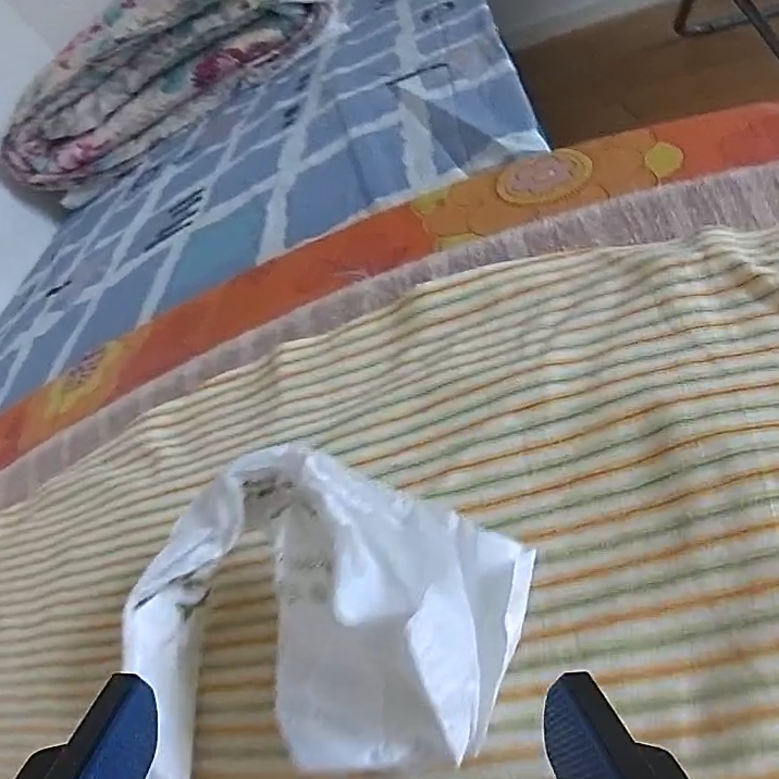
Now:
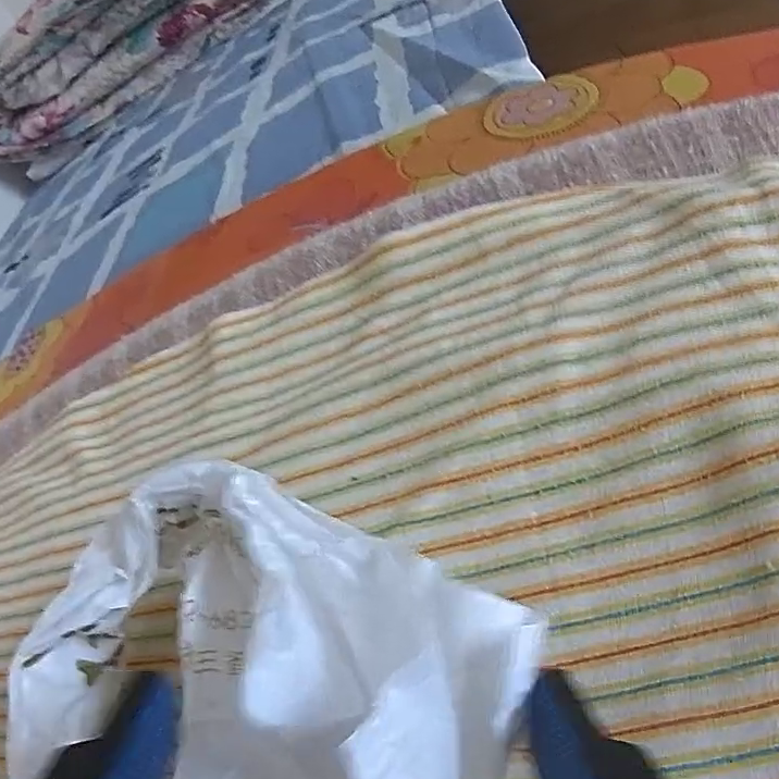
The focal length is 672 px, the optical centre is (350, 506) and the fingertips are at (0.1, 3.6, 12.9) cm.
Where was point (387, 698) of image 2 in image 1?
[428, 602]
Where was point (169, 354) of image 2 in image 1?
[237, 372]
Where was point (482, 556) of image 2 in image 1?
[490, 515]
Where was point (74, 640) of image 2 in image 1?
[175, 586]
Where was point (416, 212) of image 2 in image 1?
[442, 267]
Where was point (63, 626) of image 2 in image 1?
[168, 573]
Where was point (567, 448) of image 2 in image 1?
[552, 442]
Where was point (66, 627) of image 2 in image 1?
[171, 574]
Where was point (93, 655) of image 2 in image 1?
[188, 598]
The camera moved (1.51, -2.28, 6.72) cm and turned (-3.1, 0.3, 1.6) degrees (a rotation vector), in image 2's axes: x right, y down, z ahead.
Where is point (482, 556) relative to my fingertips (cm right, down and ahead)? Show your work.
Same point in image 1: (490, 515)
Lens distortion: small
With the camera's turn undone = (490, 515) rotated by (3.1, -0.3, -1.6) degrees = (486, 475)
Disparity in y = 475 - 556 = -81 px
Pixels from centre = 475 - 506 = -31 px
Depth = (focal length * move down - pixels from centre * move ahead) / disparity = (672 * (-2.28) - (-31) * 6.72) / (-81) = (-1532.16 - (-208.32)) / (-81) = -1323.84 / (-81) = 16.3 cm
Right of the camera = (x - centre x) * depth / focal length = (482 - 350) * 16.3 / 672 = 3.2 cm
Down from the camera = (y - centre y) * depth / focal length = (556 - 506) * 16.3 / 672 = 1.2 cm
Offset = (right, down, depth) - fingertips = (3.2, 1.2, 16.3) - (0.1, 3.6, 12.9) = (3.1, -2.4, 3.4) cm
Between the fingers? no
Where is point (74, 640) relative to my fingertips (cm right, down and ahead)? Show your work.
Same point in image 1: (175, 586)
Lens distortion: too large to triangulate
Depth by eye ≈ 16.2 cm
Right of the camera ≈ -7.2 cm
Down from the camera ≈ 3.5 cm
Offset = (right, down, depth) - fingertips = (-7.2, 3.5, 16.2) - (0.1, 3.6, 12.9) = (-7.3, -0.1, 3.3) cm
Between the fingers? no
